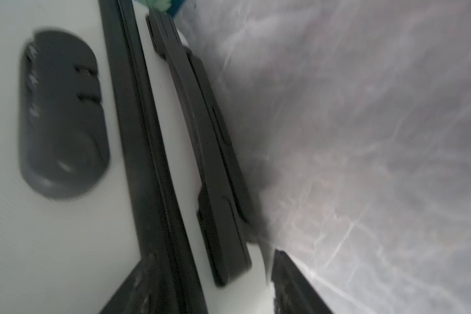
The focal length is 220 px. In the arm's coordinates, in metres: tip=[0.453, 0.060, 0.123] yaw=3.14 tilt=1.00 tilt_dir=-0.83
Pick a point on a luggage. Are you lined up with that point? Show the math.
Luggage: at (63, 151)
Where the gripper would land, going straight down: (310, 228)
Error right in the picture ≈ -0.045 m
Error up in the picture ≈ 0.046 m
Picture right, in the arm's axes = (cos(yaw), sin(yaw)) = (cos(3.14), sin(3.14)) = (-1.000, 0.002)
Picture up, in the arm's axes = (-sin(yaw), cos(yaw)) = (-0.002, -1.000)
Move = error right * picture right + error up * picture up = -0.045 * (-1.000, 0.002) + 0.046 * (-0.002, -1.000) = (0.045, -0.046) m
Goal = tip + move = (0.453, 0.060) + (0.045, -0.046) = (0.498, 0.014) m
Length of the move = sqrt(0.045^2 + (-0.046)^2) = 0.064 m
Lined up (within 0.02 m)? 0.064 >= 0.02, so no
